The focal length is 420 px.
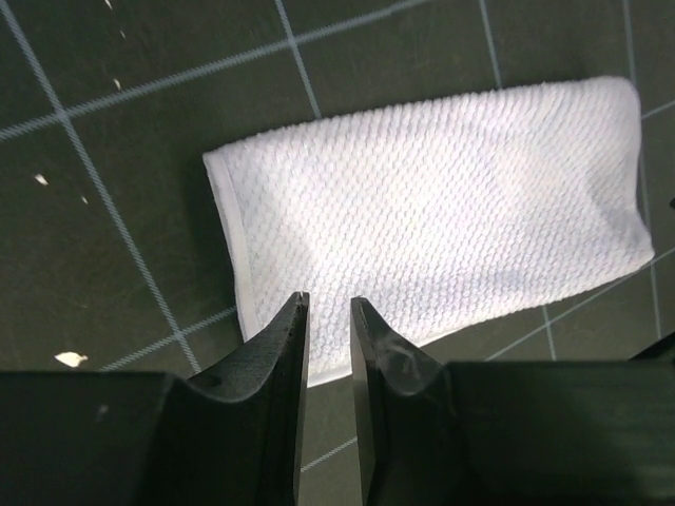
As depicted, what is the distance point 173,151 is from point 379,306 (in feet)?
0.402

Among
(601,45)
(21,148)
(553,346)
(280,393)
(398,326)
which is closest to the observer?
(280,393)

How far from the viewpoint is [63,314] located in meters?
0.183

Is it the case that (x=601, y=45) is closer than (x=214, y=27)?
No

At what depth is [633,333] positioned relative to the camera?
31.9 centimetres

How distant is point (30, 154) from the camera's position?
0.167 metres

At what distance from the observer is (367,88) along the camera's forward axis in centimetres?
20.9

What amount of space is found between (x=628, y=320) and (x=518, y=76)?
20.8 centimetres

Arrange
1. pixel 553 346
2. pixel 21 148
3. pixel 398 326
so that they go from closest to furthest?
pixel 21 148, pixel 398 326, pixel 553 346

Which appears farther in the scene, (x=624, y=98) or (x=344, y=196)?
(x=624, y=98)

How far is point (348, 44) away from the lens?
0.202 m

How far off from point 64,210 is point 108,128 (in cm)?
4.0

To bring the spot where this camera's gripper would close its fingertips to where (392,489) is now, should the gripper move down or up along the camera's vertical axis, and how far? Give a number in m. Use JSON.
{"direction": "down", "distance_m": 0.022}

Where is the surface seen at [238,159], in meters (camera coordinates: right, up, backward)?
(-0.041, 0.040, -0.172)

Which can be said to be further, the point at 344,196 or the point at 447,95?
the point at 447,95

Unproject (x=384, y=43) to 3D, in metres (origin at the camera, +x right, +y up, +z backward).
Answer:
(0.023, 0.107, -0.208)

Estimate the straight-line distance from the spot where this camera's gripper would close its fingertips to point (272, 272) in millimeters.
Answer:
47

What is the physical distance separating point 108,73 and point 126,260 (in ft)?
0.263

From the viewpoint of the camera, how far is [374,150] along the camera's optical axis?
196 mm

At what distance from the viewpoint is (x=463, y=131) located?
8.27 inches

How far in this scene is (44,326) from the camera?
18.1cm

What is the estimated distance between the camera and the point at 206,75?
183mm

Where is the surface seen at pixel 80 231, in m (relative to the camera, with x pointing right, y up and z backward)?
(-0.112, 0.010, -0.179)

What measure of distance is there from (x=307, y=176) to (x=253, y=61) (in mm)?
60

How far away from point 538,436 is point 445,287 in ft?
0.667

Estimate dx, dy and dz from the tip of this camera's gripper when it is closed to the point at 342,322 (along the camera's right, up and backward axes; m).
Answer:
(0.005, -0.015, -0.057)

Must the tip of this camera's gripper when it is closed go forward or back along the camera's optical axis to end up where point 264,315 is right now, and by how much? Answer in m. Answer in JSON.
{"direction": "forward", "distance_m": 0.042}
